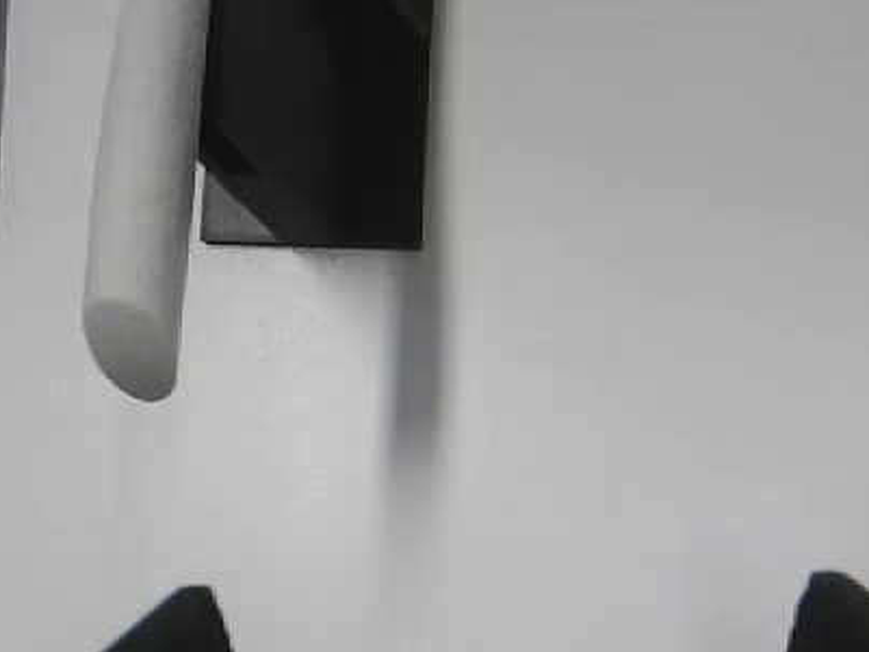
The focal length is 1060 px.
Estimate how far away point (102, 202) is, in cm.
22.9
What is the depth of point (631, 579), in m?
0.364
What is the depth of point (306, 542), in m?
0.372
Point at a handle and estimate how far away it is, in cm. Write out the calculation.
Location: (148, 178)
Edge pixels: (95, 175), (194, 184)
Size in pixels = √((194 − 95)² + (184 − 175)²) = 99 px
Physical size ≈ 2.1 cm
Depth = focal length × physical size / size in pixels = 1060 × 2.1 / 99 = 22.5 cm
